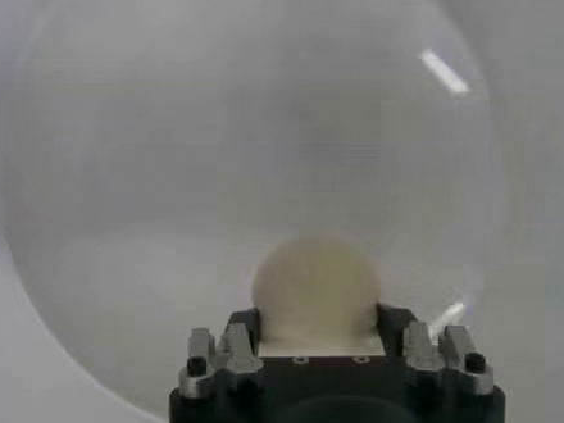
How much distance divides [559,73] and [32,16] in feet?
1.200

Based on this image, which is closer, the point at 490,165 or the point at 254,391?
the point at 254,391

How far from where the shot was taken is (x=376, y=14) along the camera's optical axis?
0.274 m

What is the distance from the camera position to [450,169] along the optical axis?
29.6 cm

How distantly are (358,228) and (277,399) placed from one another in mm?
170

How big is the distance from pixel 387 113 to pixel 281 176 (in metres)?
0.085

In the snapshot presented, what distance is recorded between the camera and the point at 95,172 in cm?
25.5

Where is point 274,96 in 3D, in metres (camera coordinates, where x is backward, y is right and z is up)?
(-0.275, -0.004, 0.074)

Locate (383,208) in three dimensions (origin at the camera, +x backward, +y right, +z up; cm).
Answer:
(-29.4, 7.2, 0.2)

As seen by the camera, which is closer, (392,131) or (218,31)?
(218,31)

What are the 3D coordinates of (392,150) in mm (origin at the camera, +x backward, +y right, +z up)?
(-291, 77, 42)

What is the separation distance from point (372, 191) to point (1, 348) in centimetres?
25.3

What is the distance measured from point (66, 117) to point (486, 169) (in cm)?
27.7

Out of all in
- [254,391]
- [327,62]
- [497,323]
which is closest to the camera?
[254,391]

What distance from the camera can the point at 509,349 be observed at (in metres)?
0.327

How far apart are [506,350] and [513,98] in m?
0.198

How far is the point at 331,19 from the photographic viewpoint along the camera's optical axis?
0.896 feet

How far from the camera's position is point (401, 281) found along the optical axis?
0.986ft

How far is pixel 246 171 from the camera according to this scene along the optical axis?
0.277 meters

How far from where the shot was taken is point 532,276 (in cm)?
32.7

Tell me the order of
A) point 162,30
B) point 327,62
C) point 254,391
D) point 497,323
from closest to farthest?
point 254,391 → point 162,30 → point 327,62 → point 497,323

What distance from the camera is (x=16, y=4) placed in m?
0.251
